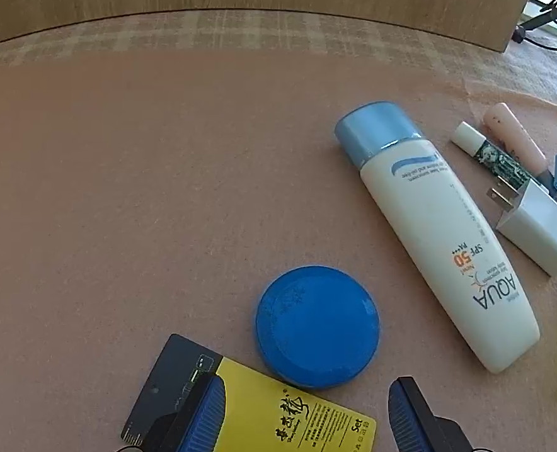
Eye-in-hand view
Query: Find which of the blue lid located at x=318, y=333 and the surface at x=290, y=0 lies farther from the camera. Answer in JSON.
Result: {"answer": "surface at x=290, y=0"}
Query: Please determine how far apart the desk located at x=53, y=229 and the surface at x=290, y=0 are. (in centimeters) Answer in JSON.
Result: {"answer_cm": 24.2}
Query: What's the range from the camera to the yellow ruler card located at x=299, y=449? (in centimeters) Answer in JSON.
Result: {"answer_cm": 13.1}
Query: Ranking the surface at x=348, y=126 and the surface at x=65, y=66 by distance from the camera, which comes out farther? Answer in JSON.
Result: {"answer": "surface at x=65, y=66"}
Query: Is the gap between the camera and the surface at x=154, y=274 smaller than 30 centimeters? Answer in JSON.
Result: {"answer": true}
